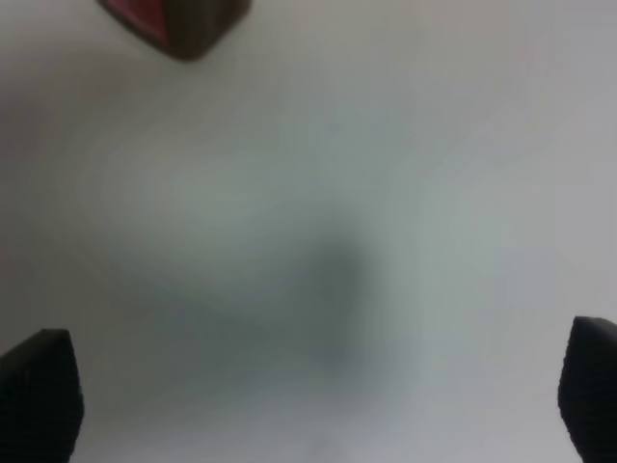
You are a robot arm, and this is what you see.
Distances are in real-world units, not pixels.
1. How far would I have to move to get from pixel (331,168) to pixel (106,377) in a straight line?
About 3.3 inches
2. Find the distance between pixel (170,134) and the camera.
About 6.6 inches
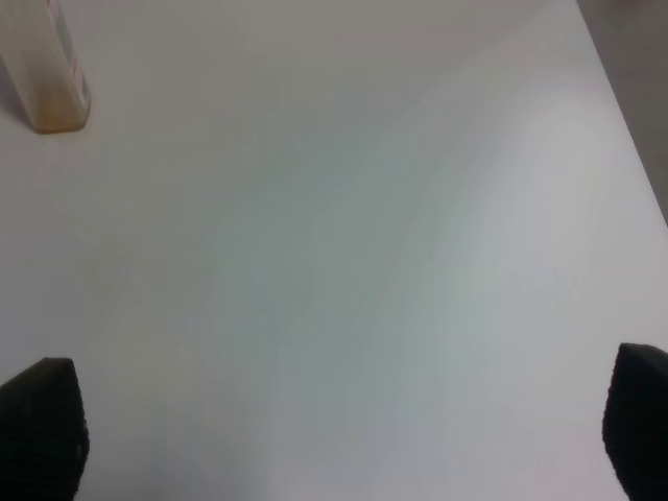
3. How far would I have to move to get from pixel (22,209) to pixel (361,365) in a straight line?
About 8.8 inches
4. Find the distance between pixel (22,209) and the camera.
About 15.1 inches
